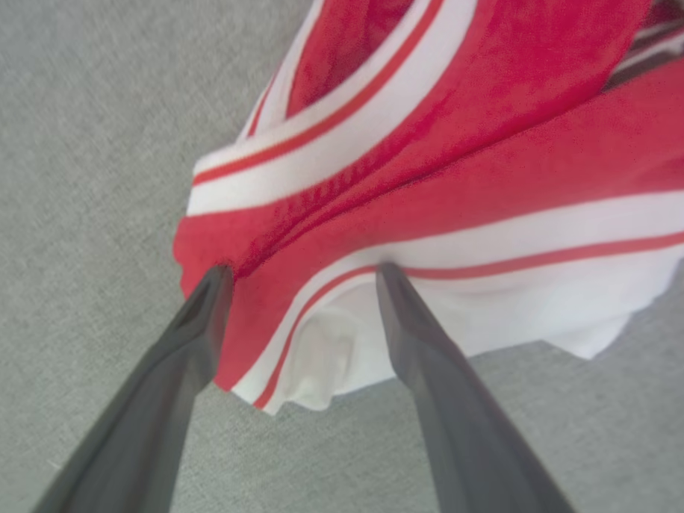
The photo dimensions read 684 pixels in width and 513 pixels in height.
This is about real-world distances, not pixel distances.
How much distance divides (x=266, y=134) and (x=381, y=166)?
1.45 inches

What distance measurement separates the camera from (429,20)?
10.1 cm

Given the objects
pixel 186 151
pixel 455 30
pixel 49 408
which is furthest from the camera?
pixel 49 408

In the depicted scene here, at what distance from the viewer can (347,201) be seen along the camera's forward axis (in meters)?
0.11

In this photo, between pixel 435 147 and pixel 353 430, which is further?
pixel 353 430

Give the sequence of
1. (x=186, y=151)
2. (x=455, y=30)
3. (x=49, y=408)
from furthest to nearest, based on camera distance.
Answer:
(x=49, y=408)
(x=186, y=151)
(x=455, y=30)

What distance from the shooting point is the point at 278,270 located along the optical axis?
0.12m

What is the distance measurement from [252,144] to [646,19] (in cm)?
12.2

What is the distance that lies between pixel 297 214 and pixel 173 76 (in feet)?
0.23

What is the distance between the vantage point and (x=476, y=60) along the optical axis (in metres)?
0.10

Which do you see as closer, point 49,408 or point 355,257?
point 355,257

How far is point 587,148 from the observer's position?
0.10 m

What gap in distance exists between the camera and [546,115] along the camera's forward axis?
4.13 inches

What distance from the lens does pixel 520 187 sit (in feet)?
0.34

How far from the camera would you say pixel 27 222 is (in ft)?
0.46

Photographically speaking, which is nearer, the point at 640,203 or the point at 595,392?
the point at 640,203

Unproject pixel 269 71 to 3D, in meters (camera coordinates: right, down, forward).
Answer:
(-0.025, -0.062, 0.120)

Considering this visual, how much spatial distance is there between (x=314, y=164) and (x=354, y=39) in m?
0.04

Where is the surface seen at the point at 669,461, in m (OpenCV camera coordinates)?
(0.123, 0.078, 0.138)

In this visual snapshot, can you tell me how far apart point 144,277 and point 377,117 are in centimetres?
10.4

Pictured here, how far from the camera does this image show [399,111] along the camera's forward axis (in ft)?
0.34

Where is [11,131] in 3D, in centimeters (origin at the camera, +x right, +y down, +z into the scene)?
(-13.3, -5.1, 13.4)

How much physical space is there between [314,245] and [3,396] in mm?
169
